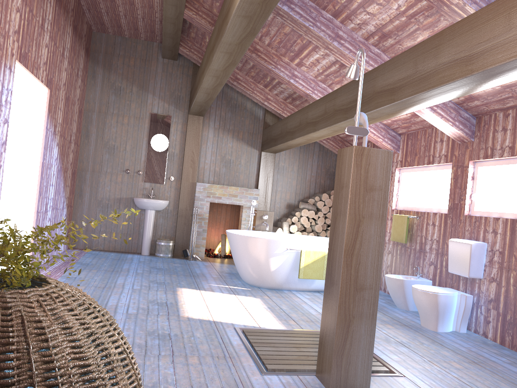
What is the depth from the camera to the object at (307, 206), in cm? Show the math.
Opposite edges: (298, 204), (316, 209)
Real size across the view ~ 32.6 cm
Size in the image = sqrt((316 - 298)**2 + (209 - 204)**2) = 19 px
Focal length ~ 450 px
Depth = focal length * real size / size in the image = 450 * 32.6 / 19 = 772.1 cm
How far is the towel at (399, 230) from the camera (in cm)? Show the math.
Opposite edges: (401, 214), (398, 242)
Real size across the view ~ 36.4 cm
Size in the image = sqrt((401 - 398)**2 + (242 - 214)**2) = 28 px
Depth = focal length * real size / size in the image = 450 * 36.4 / 28 = 585.0 cm
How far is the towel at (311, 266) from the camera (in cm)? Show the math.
Opposite edges: (313, 250), (313, 279)
Real size across the view ~ 35.4 cm
Size in the image = 279 - 250 = 29 px
Depth = focal length * real size / size in the image = 450 * 35.4 / 29 = 549.3 cm
